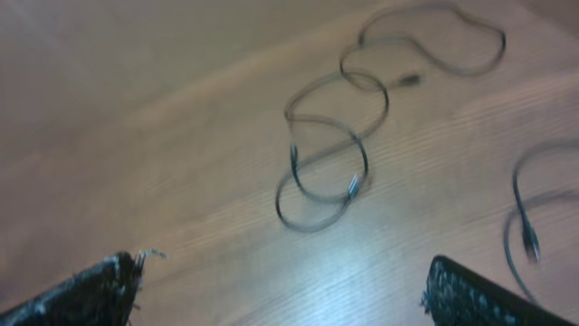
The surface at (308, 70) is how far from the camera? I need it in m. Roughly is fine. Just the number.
0.63
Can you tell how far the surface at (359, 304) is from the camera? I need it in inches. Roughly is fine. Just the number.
15
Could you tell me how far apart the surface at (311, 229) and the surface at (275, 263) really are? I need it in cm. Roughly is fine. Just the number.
7
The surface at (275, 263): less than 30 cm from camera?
No.
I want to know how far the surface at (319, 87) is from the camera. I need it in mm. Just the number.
596
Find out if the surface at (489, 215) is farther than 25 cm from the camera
Yes.
